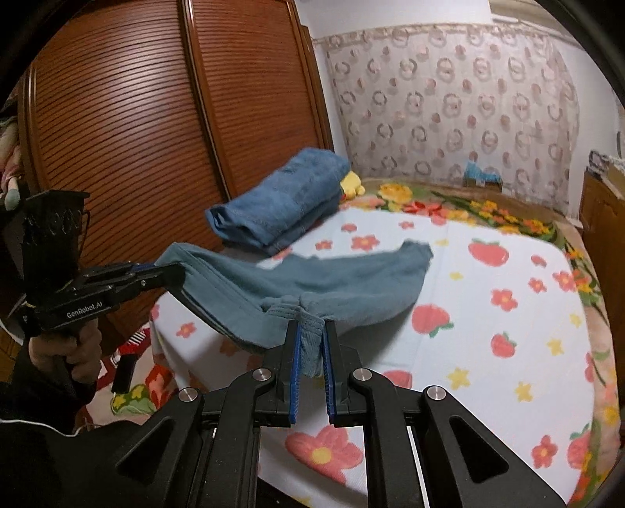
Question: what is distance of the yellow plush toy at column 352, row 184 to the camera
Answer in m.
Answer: Looks like 1.228 metres.

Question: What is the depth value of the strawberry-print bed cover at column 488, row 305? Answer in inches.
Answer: Looks like 11.1 inches.

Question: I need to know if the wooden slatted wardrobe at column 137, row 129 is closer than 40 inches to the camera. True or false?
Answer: True.

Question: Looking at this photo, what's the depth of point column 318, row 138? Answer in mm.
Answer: Point column 318, row 138 sits about 1268 millimetres away.

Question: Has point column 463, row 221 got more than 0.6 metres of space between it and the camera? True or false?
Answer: True.

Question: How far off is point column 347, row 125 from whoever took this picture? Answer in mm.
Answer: Around 2011 millimetres.

